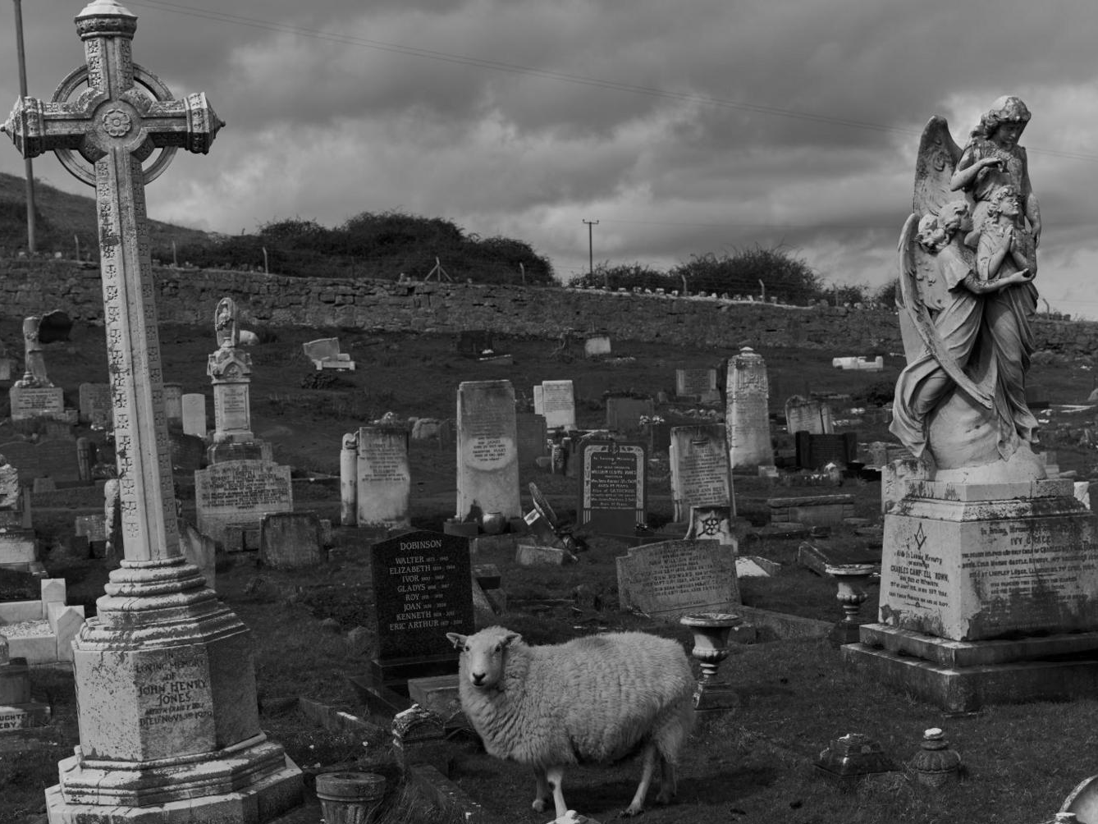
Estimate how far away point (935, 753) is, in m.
7.609
